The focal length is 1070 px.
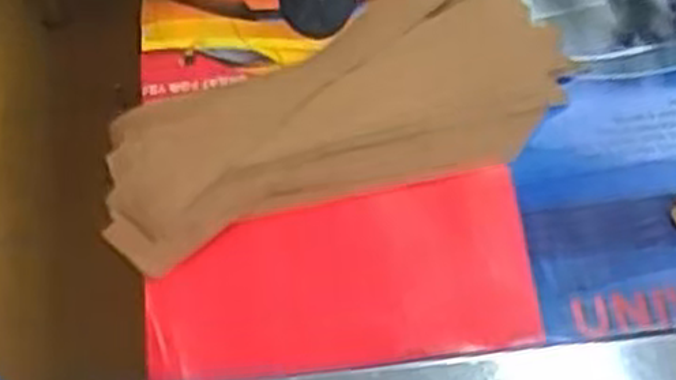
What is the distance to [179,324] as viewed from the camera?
22.74 inches

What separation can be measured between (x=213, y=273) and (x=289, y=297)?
0.044m

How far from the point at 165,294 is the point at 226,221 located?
0.051 meters

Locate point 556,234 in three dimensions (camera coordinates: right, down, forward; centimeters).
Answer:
(11.7, 2.4, 57.3)

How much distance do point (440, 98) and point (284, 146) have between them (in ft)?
0.297

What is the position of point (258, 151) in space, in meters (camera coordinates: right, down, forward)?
(-0.042, -0.021, 0.566)

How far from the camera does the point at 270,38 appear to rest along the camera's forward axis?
0.626m

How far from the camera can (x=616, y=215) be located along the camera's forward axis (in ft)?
1.875

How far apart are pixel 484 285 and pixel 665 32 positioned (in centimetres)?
18.1

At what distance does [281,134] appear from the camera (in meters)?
0.568

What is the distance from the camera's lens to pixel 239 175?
1.856 feet

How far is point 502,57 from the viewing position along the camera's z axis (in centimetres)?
59.7

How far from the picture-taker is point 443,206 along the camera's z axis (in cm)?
58.7

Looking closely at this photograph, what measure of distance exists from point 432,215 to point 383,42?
10.0 cm

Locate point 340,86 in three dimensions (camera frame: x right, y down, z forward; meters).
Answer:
(0.001, -0.057, 0.581)

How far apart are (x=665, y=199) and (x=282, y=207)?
204 mm

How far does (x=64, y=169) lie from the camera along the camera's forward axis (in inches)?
58.12

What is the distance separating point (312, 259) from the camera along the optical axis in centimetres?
58.5
